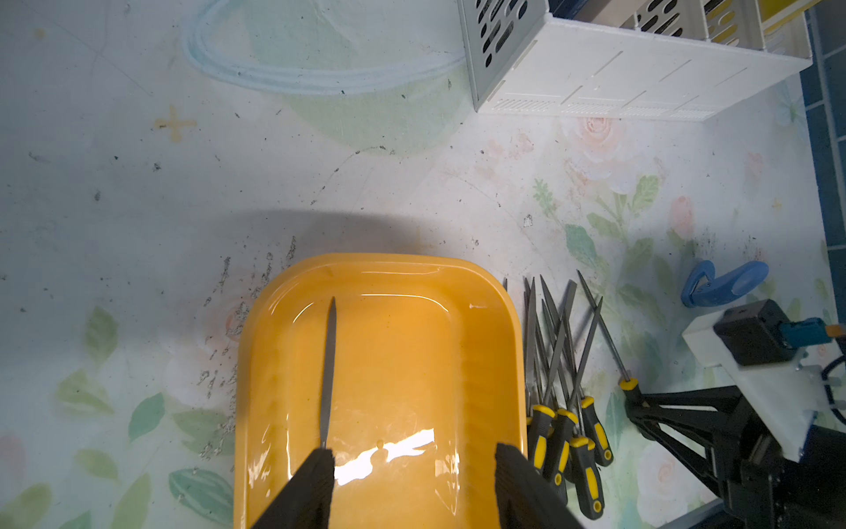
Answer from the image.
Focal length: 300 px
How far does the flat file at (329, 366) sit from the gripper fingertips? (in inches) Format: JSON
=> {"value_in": 5}
